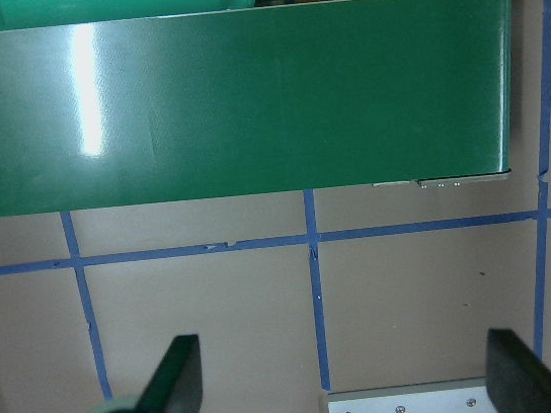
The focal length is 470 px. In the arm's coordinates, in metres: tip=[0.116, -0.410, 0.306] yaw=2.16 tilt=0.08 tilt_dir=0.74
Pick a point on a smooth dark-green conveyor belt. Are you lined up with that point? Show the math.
Smooth dark-green conveyor belt: pixel (243, 102)
Spot straight below the gripper: (316, 186)
Gap right in the image ≈ -0.058 m
Gap up in the image ≈ 0.074 m
Image right, in the arm's axes = (cos(yaw), sin(yaw)) = (cos(2.16), sin(2.16)) = (-0.556, 0.831)
Image up, in the arm's axes = (-sin(yaw), cos(yaw)) = (-0.831, -0.556)
Move = gap right * image right + gap up * image up = -0.058 * (-0.556, 0.831) + 0.074 * (-0.831, -0.556) = (-0.029, -0.089) m
New position = tip + move = (0.116, -0.410) + (-0.029, -0.089) = (0.087, -0.499) m
Length of the move = sqrt((-0.029)^2 + (-0.089)^2) = 0.094 m
Lined up (within 0.02 m)? 0.094 >= 0.02, so no
